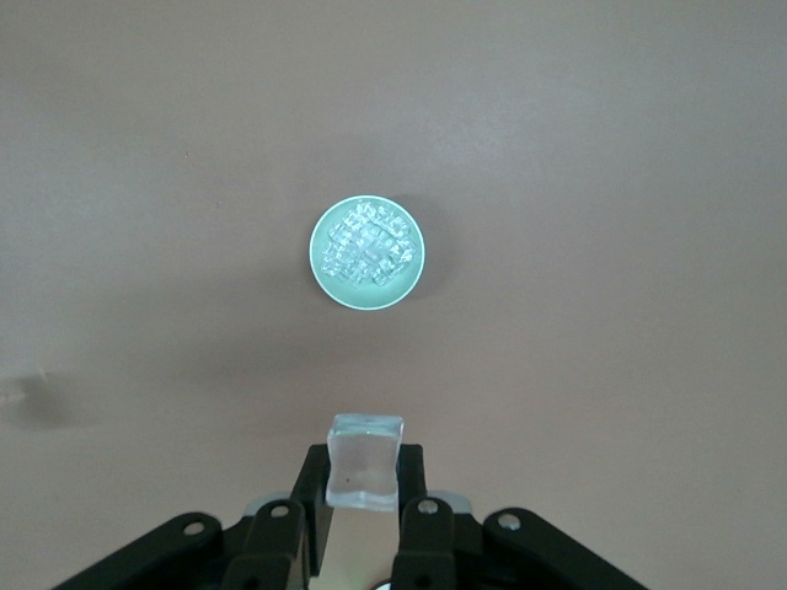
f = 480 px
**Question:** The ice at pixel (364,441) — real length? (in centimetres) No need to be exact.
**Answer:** My estimate is 3 cm.

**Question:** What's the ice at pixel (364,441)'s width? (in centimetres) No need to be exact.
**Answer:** My estimate is 2 cm.

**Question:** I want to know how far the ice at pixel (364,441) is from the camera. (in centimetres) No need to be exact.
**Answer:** 15 cm or so.

